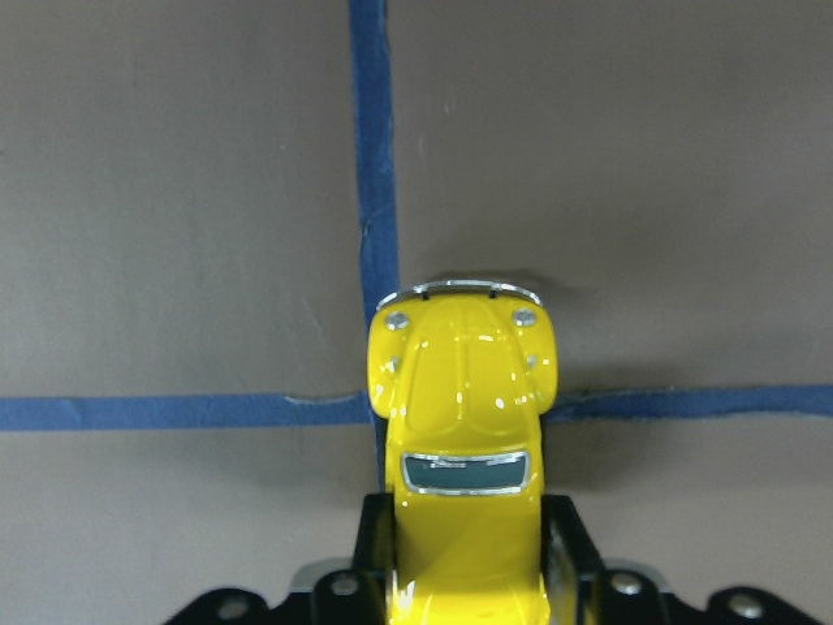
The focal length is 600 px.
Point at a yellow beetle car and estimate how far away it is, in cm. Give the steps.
Position in the image: (464, 391)
Edge pixels: (385, 452), (542, 452)
Size in pixels = 542 - 385 = 157 px
Actual size ≈ 3.6 cm
Distance from the camera = focal length · actual size / size in pixels = 600 · 3.6 / 157 = 13.8 cm
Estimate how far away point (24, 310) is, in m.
0.172
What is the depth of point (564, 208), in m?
0.161
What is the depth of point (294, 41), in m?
0.156
